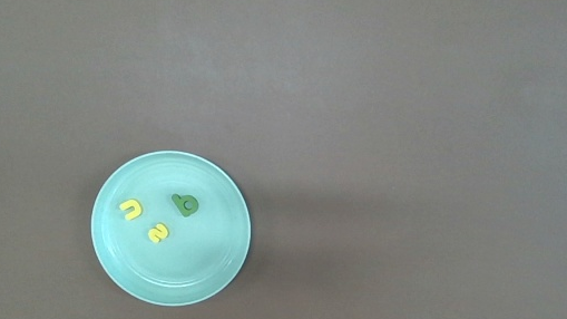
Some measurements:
Hey, how wide's the green plate?
1) 9.3 centimeters
2) 20.0 centimeters
3) 92.9 centimeters
4) 43.1 centimeters
2
What is the depth value of the green plate?
1) 89.1 centimeters
2) 142.3 centimeters
3) 227.1 centimeters
4) 55.8 centimeters
4
